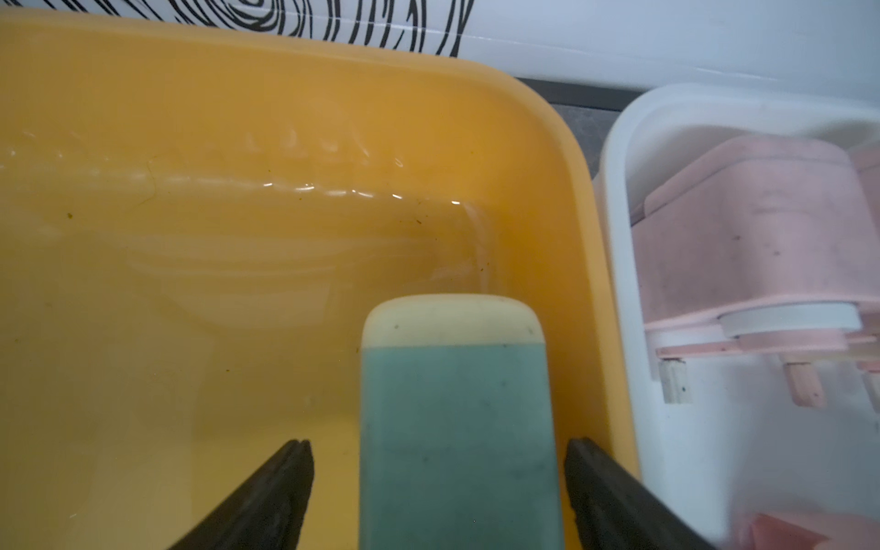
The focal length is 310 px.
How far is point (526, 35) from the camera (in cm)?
22.3
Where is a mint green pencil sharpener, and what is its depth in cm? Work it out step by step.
Position in the image: (457, 429)
Edges: (360, 421), (553, 421)
Apparent span = 553 - 360 = 193 px
Real span: about 5.0 cm
Depth = focal length * real span / apparent span = 310 * 5.0 / 193 = 8.0 cm
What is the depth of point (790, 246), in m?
0.10
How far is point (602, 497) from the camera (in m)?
0.08
